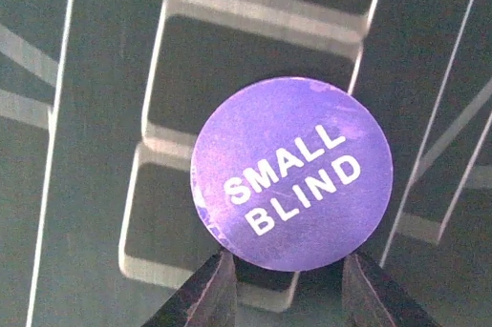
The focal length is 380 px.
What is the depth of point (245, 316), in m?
0.098
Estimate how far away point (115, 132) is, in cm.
8.8
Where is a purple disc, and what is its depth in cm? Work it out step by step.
Location: (292, 168)
Endpoints: (191, 174), (392, 174)
Span in pixels = 392 - 191 = 201 px
True span ~ 4.4 cm
Distance = focal length * true span / span in pixels = 380 * 4.4 / 201 = 8.3 cm
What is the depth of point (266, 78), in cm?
8.5
